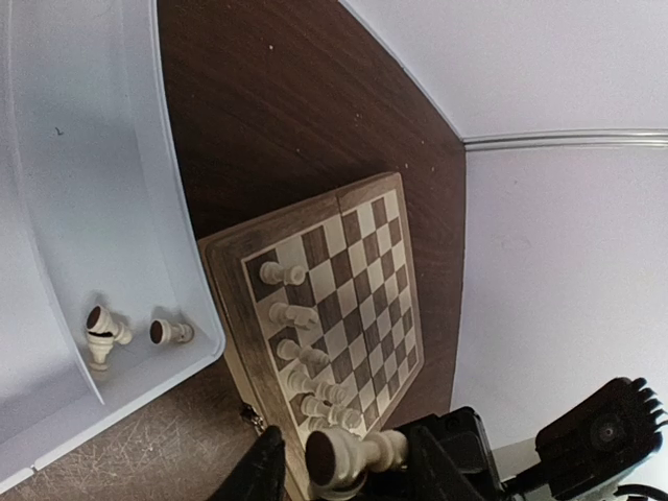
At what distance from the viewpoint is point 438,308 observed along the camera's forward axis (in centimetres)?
62.8

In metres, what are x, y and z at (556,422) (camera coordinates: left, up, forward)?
(-0.088, -0.067, 0.117)

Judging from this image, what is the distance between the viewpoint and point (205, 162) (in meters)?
0.23

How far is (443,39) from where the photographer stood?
44.8 cm

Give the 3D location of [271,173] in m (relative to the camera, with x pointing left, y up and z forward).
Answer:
(0.060, 0.073, 0.285)

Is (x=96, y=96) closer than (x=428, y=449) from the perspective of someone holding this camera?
No

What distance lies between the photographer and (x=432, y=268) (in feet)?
1.94

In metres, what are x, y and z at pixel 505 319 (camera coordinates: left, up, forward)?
(-0.374, -0.137, 0.748)

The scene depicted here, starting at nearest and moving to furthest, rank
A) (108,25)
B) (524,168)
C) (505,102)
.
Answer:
(108,25)
(505,102)
(524,168)

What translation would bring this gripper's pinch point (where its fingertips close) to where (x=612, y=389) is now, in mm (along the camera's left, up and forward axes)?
(-102, 3, 9)

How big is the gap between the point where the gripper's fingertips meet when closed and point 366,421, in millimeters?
312

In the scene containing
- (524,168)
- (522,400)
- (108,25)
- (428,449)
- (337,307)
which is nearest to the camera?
(428,449)

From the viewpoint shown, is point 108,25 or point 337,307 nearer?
point 108,25

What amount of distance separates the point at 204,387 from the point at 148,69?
0.701 ft

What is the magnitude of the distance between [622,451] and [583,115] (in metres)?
0.75

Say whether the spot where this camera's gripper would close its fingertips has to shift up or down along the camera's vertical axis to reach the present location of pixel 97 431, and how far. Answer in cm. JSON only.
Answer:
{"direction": "down", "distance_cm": 3.2}

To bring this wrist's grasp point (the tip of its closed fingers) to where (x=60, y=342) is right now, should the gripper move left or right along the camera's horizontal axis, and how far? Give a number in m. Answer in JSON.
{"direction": "left", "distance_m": 0.157}

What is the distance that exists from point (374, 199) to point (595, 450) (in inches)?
12.42

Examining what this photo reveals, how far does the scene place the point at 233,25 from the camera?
9.27 inches

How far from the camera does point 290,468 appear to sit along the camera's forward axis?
0.900 ft

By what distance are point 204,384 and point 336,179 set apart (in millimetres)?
237

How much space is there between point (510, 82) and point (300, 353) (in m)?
0.59

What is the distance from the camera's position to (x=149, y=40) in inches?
5.84

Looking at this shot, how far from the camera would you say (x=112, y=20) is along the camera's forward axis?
0.15 metres

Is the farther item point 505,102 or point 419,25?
point 505,102

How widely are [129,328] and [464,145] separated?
32.90 inches

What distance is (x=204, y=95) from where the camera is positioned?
22.3 cm
